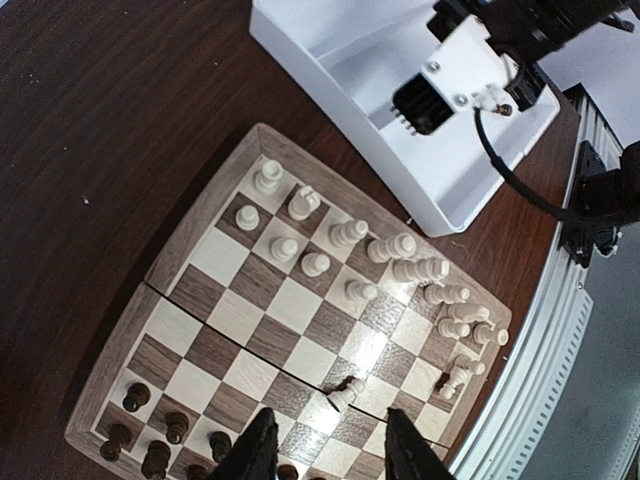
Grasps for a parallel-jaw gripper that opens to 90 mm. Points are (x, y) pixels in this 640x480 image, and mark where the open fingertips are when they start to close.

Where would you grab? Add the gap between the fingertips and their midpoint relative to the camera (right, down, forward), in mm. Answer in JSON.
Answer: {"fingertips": [[155, 415], [201, 435]], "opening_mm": 34, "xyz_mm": [-102, 119, 191]}

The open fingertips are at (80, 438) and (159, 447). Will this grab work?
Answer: No

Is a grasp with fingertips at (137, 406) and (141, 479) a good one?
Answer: No

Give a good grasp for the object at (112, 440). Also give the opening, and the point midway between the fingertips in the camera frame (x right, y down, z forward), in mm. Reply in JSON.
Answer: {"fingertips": [[115, 467], [121, 410]], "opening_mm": 48, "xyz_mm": [-146, 131, 176]}

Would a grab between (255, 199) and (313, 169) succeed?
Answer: No

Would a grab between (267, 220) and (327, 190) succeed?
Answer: Yes

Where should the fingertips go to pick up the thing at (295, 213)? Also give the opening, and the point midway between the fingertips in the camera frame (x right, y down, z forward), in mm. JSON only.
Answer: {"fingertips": [[272, 210], [327, 204]], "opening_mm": 39, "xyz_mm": [-20, -29, 229]}

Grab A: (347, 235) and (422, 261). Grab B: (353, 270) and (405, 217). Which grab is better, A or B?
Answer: B

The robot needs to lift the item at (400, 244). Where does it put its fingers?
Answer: [[367, 277], [403, 223]]

